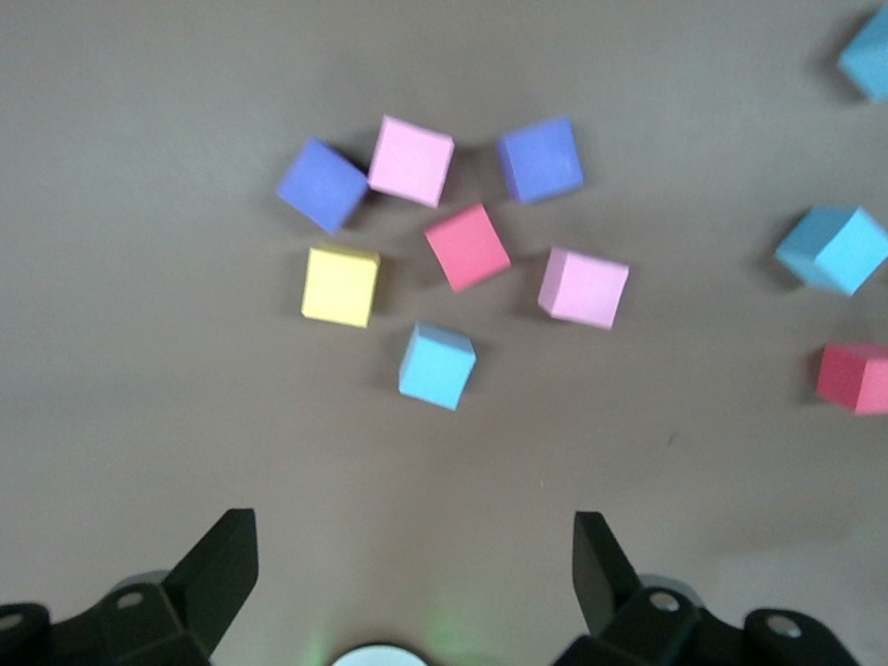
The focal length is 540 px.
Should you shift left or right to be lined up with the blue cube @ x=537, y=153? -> Right.
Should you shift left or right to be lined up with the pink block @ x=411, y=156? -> Left.
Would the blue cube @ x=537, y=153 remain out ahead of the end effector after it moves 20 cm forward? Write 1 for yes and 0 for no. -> 1
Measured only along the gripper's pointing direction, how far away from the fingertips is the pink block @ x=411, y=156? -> Roughly 32.5 cm.
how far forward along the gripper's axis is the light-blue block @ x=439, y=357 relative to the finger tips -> Roughly 35.8 cm.
